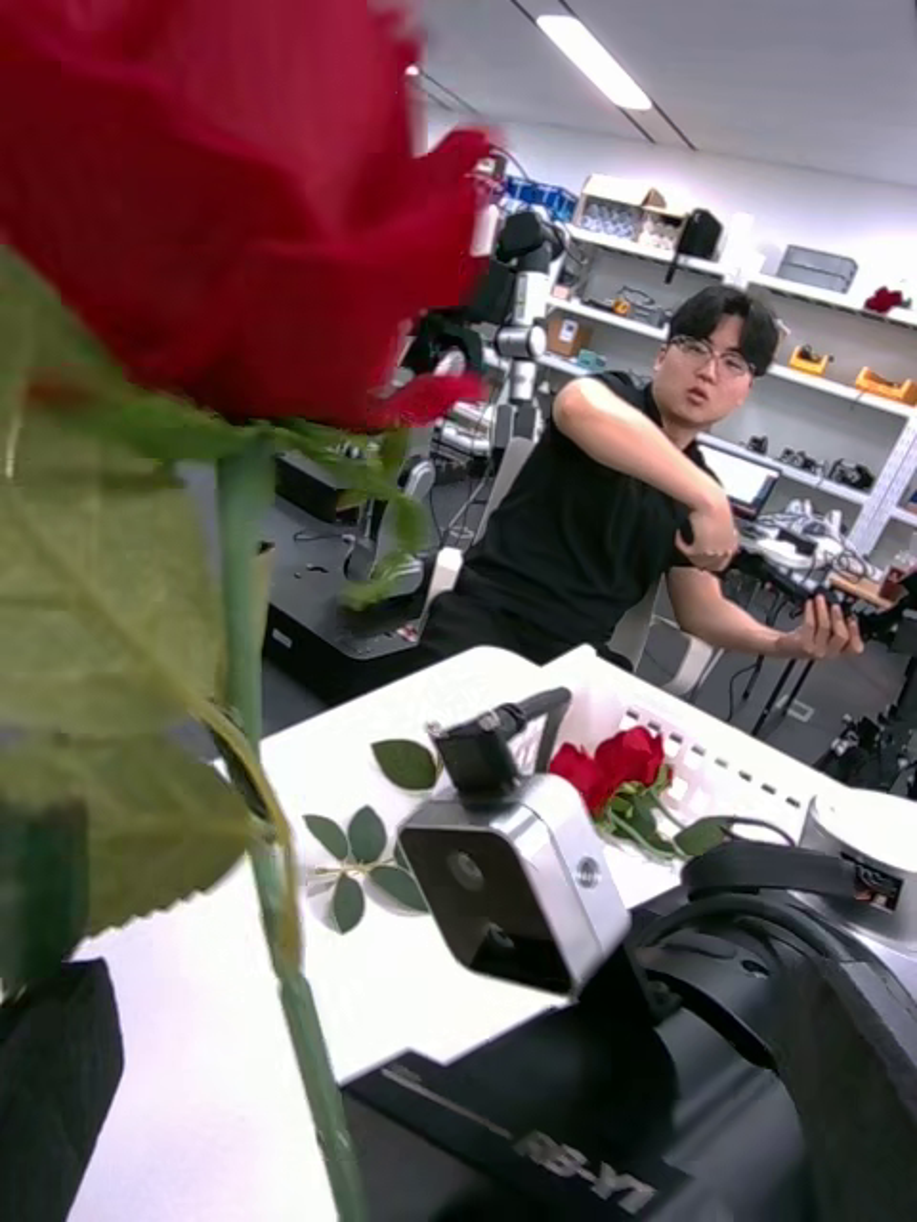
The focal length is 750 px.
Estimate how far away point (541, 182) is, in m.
5.378
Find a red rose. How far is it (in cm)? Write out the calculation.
Position in the image: (639, 753)
Edges: (621, 732), (642, 783)
Size in the image = √((642 - 621)² + (783 - 732)²) = 55 px
Actual size ≈ 5.2 cm
Distance = focal length · actual size / size in the image = 750 · 5.2 / 55 = 70.9 cm
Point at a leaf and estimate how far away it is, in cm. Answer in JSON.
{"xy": [400, 760], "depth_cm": 70.1}
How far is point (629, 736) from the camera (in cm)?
73.6
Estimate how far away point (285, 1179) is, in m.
0.366
